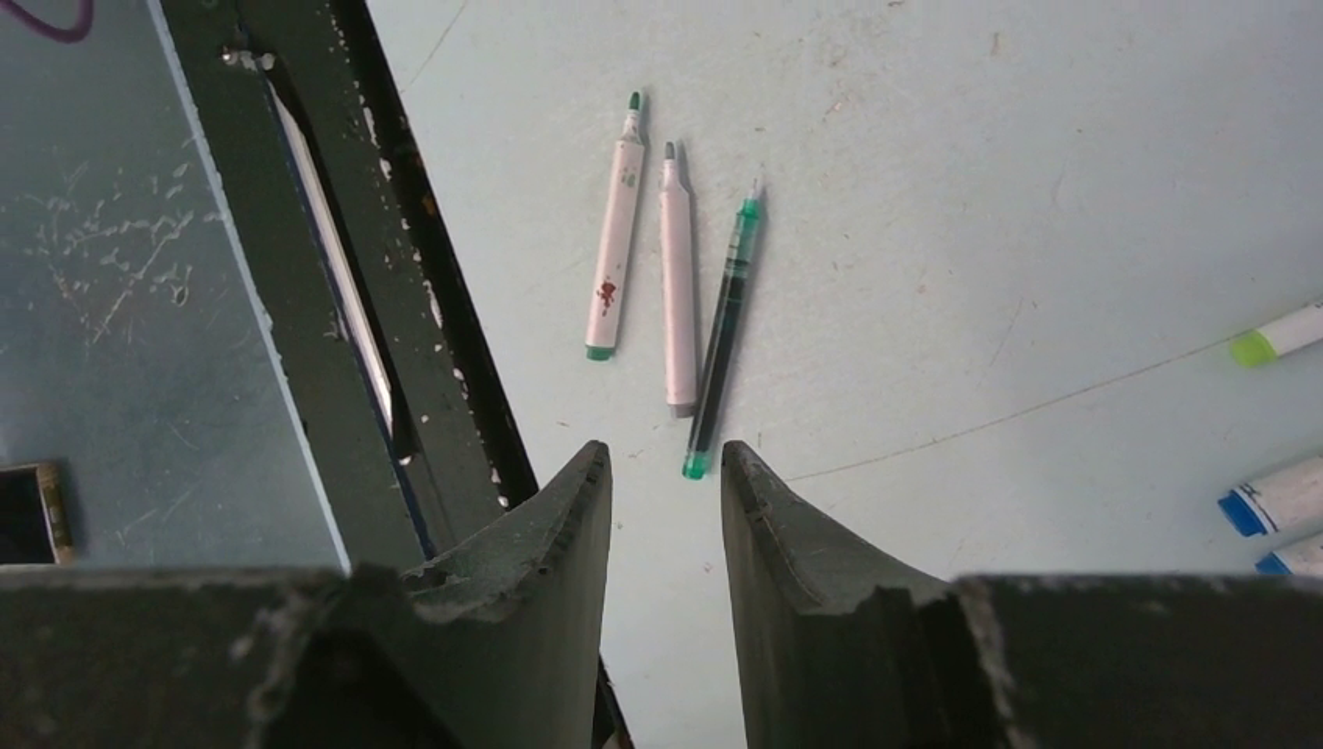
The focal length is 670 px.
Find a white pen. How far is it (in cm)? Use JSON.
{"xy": [626, 164], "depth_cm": 27.7}
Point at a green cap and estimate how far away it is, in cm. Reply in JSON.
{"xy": [1252, 350], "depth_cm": 20.2}
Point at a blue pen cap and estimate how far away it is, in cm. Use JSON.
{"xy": [1237, 511], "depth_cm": 20.5}
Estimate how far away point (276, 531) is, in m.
0.404
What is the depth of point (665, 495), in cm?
29.8
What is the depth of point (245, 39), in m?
0.367
